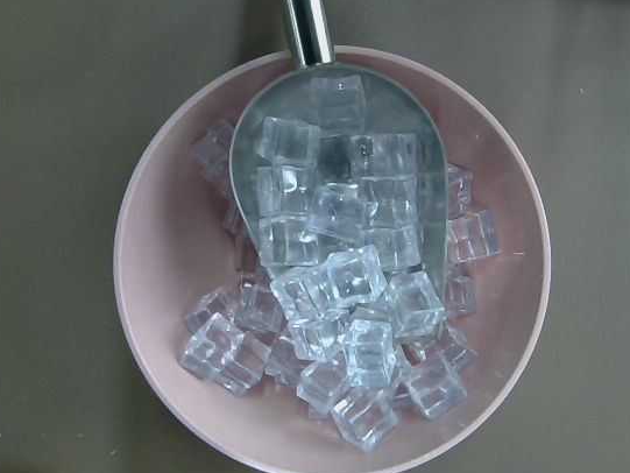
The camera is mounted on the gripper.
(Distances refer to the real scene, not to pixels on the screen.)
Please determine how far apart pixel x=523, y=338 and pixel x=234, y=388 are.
About 0.148 m.

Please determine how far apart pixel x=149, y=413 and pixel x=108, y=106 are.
About 0.197 m.

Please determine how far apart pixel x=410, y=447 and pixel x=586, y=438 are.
About 0.157 m.

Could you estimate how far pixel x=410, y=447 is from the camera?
About 0.255 m.

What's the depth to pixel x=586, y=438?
About 0.339 m.

